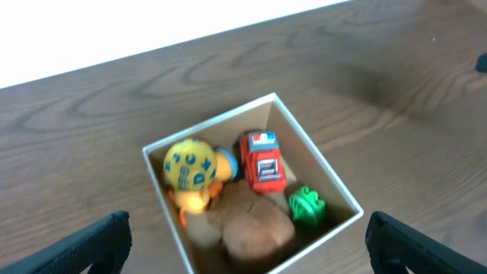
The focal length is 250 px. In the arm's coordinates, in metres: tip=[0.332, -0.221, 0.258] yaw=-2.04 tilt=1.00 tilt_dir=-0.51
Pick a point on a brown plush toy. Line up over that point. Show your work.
Brown plush toy: pixel (253, 223)
Going straight down, the gripper lands at: (229, 267)
Gap right in the picture ≈ 0.022 m
Gap up in the picture ≈ 0.038 m
Picture right, in the arm's axes = (cos(yaw), sin(yaw)) = (cos(-2.04), sin(-2.04)) = (-0.452, -0.892)
Picture up, in the arm's axes = (-sin(yaw), cos(yaw)) = (0.892, -0.452)
Move = gap right × picture right + gap up × picture up = 0.022 × (-0.452, -0.892) + 0.038 × (0.892, -0.452) = (0.024, -0.037) m
Target = tip + move = (0.332, -0.221) + (0.024, -0.037) = (0.356, -0.258) m
Distance to move = √(0.024² + (-0.037)²) = 0.044 m
Lined up before the move (within 0.02 m)? 0.044 ≥ 0.02, so no
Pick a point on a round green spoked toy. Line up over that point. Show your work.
Round green spoked toy: pixel (307, 205)
Going straight down, the gripper lands at: (229, 267)
Gap right in the picture ≈ 0.096 m
Gap up in the picture ≈ 0.071 m
Picture right, in the arm's axes = (cos(yaw), sin(yaw)) = (cos(-2.04), sin(-2.04)) = (-0.452, -0.892)
Picture up, in the arm's axes = (-sin(yaw), cos(yaw)) = (0.892, -0.452)
Move = gap right × picture right + gap up × picture up = 0.096 × (-0.452, -0.892) + 0.071 × (0.892, -0.452) = (0.020, -0.118) m
Target = tip + move = (0.332, -0.221) + (0.020, -0.118) = (0.352, -0.339) m
Distance to move = √(0.020² + (-0.118)²) = 0.120 m
Lined up before the move (within 0.02 m)? 0.120 ≥ 0.02, so no
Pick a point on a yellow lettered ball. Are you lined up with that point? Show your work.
Yellow lettered ball: pixel (190, 160)
Going straight down, the gripper lands at: (229, 267)
Gap right in the picture ≈ -0.050 m
Gap up in the picture ≈ 0.098 m
Picture right, in the arm's axes = (cos(yaw), sin(yaw)) = (cos(-2.04), sin(-2.04)) = (-0.452, -0.892)
Picture up, in the arm's axes = (-sin(yaw), cos(yaw)) = (0.892, -0.452)
Move = gap right × picture right + gap up × picture up = -0.050 × (-0.452, -0.892) + 0.098 × (0.892, -0.452) = (0.110, 0.000) m
Target = tip + move = (0.332, -0.221) + (0.110, 0.000) = (0.442, -0.221) m
Distance to move = √(0.110² + 0.000²) = 0.110 m
Lined up (within 0.02 m)? 0.110 ≥ 0.02, so no
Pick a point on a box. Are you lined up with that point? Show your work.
Box: pixel (264, 114)
Going straight down, the gripper lands at: (229, 267)
Gap right in the picture ≈ 0.040 m
Gap up in the picture ≈ 0.193 m
Picture right, in the arm's axes = (cos(yaw), sin(yaw)) = (cos(-2.04), sin(-2.04)) = (-0.452, -0.892)
Picture up, in the arm's axes = (-sin(yaw), cos(yaw)) = (0.892, -0.452)
Move = gap right × picture right + gap up × picture up = 0.040 × (-0.452, -0.892) + 0.193 × (0.892, -0.452) = (0.154, -0.123) m
Target = tip + move = (0.332, -0.221) + (0.154, -0.123) = (0.486, -0.344) m
Distance to move = √(0.154² + (-0.123)²) = 0.197 m
Lined up (within 0.02 m)? 0.197 ≥ 0.02, so no
